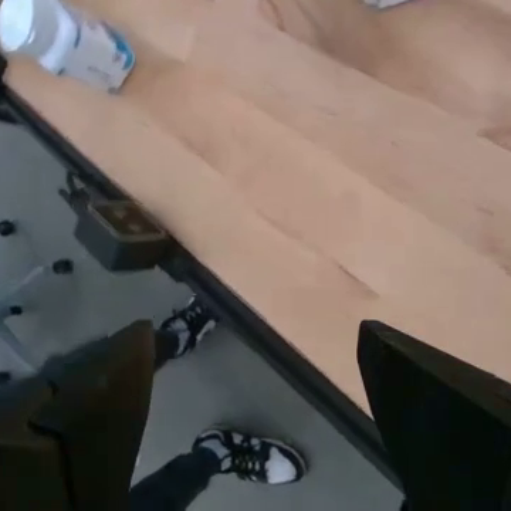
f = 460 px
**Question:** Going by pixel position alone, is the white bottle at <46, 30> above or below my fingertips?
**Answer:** above

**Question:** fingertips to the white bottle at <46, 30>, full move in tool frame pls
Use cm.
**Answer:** 12.0 to the left; 8.8 up; 22.5 forward

